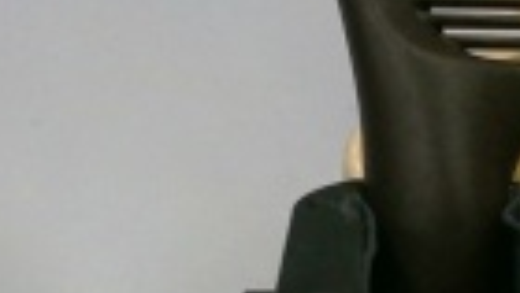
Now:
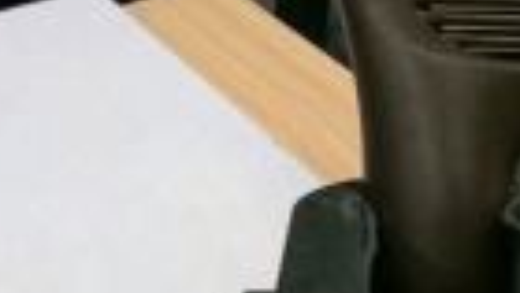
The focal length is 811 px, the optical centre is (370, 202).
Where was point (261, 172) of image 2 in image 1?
out of view
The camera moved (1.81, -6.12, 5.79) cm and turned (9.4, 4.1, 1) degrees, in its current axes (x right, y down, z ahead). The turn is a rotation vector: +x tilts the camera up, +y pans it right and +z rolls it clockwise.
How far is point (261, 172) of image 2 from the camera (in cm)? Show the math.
In image 1: out of view, so can't triangulate
Estimated depth ≈ 41.3 cm
